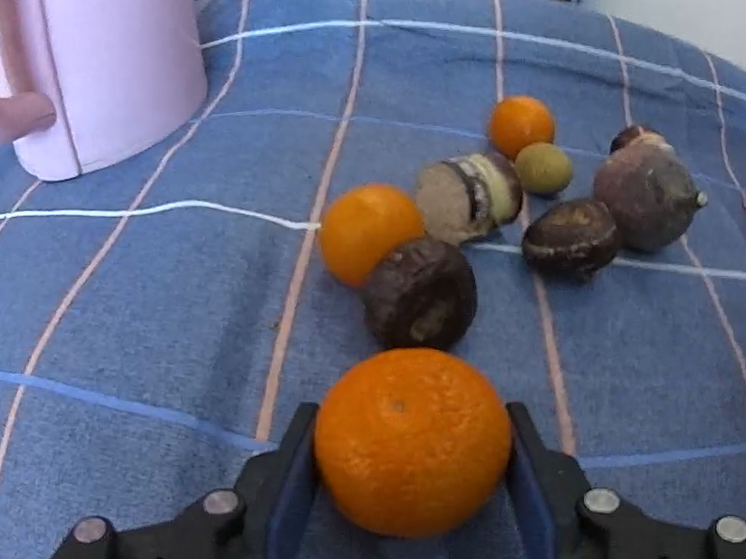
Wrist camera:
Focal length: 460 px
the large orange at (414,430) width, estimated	44 millimetres
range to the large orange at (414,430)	92 millimetres
